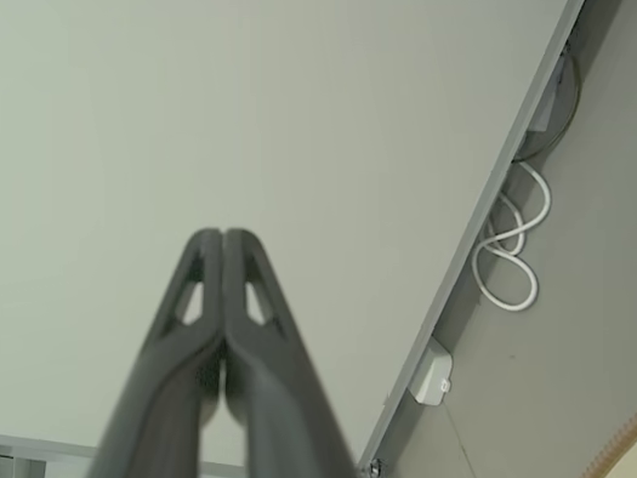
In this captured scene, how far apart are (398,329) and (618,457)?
1.552 ft

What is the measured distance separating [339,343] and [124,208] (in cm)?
39.2

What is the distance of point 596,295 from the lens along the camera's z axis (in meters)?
0.727

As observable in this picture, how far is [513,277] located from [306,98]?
1.297 feet

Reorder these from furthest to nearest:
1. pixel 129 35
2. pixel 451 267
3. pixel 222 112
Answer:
pixel 451 267 → pixel 222 112 → pixel 129 35

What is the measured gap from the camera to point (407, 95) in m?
0.750

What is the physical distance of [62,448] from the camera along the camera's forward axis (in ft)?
3.069

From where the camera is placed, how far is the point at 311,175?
2.557 feet

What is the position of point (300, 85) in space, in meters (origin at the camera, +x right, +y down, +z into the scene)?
(-0.024, -0.187, 0.717)

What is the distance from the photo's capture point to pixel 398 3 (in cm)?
69.2

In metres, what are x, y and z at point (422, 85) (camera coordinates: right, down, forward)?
(0.125, -0.190, 0.748)

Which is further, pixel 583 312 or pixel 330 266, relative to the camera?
pixel 330 266

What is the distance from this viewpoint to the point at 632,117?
0.716 meters

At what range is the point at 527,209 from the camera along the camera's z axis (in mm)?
870

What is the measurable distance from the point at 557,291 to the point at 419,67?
331 mm

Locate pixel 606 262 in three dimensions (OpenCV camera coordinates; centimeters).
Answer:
(32.2, 2.6, 72.1)

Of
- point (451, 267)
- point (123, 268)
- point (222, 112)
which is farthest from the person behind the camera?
point (451, 267)

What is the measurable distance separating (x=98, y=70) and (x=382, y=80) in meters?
0.343

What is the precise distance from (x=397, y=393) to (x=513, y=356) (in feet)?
0.712

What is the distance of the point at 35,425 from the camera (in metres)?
0.914

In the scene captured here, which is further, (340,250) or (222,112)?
(340,250)

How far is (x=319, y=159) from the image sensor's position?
0.771 metres

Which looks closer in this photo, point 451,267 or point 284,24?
point 284,24
